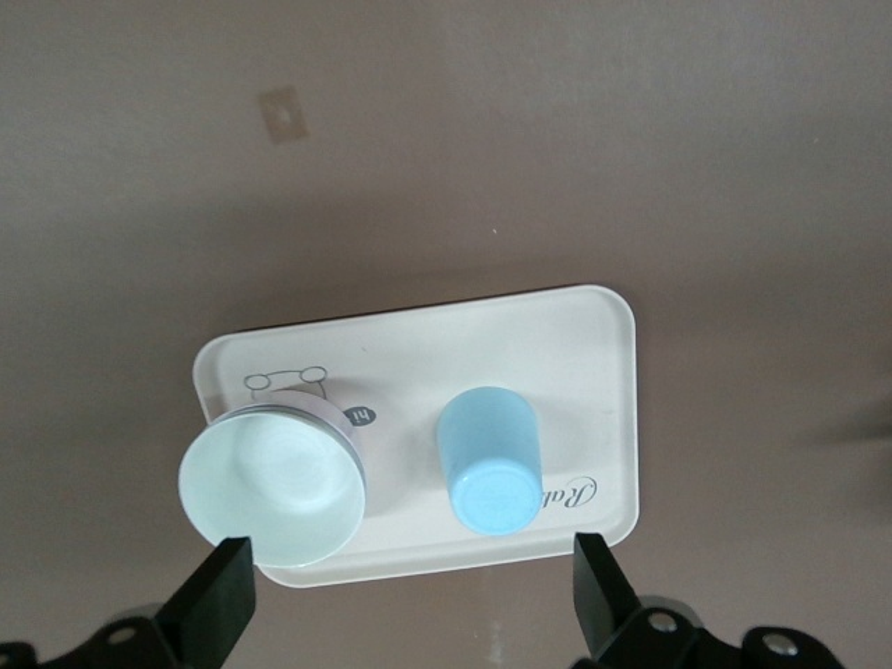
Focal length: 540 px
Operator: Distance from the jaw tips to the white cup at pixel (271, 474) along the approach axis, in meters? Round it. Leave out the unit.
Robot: 0.22
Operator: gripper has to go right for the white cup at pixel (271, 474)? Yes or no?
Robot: no
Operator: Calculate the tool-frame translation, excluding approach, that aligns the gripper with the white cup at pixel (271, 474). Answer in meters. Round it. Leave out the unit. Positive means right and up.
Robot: [-0.12, -0.06]
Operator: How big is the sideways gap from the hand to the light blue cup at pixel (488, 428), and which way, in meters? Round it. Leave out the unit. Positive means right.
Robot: 0.03
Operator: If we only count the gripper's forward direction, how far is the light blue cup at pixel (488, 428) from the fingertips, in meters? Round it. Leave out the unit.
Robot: 0.18
